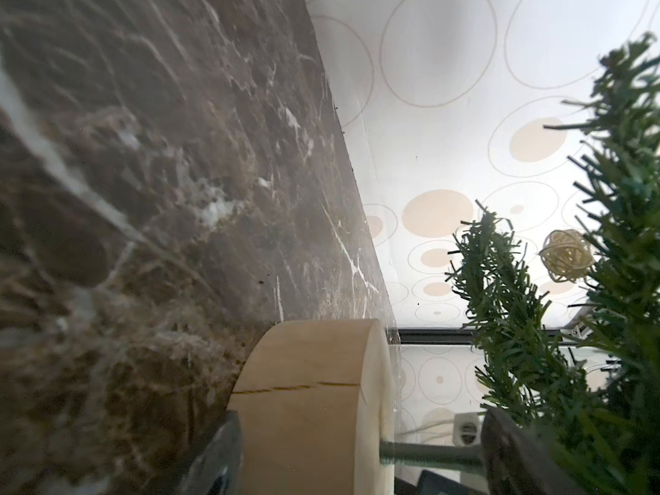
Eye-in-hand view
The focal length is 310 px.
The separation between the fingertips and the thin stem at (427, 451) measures 6 cm.
